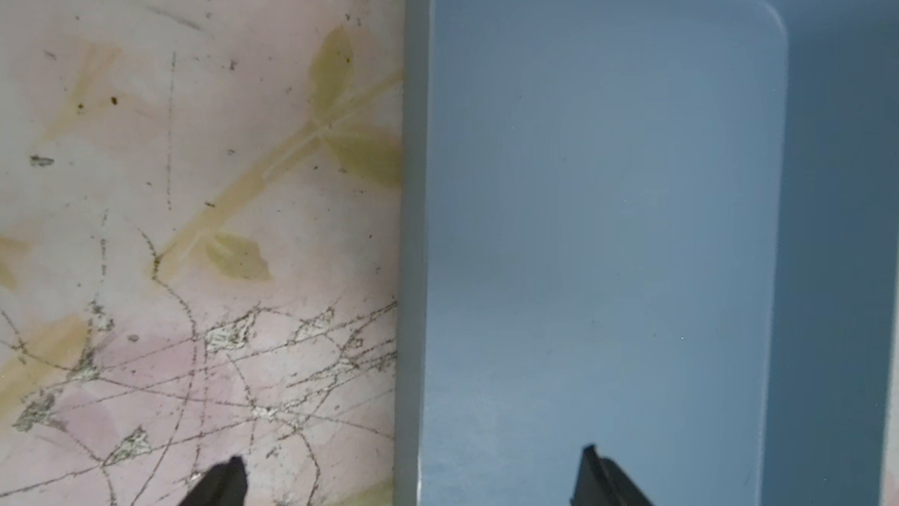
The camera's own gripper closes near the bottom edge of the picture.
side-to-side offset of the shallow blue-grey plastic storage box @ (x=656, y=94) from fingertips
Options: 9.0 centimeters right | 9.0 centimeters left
9.0 centimeters right
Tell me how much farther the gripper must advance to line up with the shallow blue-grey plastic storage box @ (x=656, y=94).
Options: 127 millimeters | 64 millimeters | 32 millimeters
127 millimeters
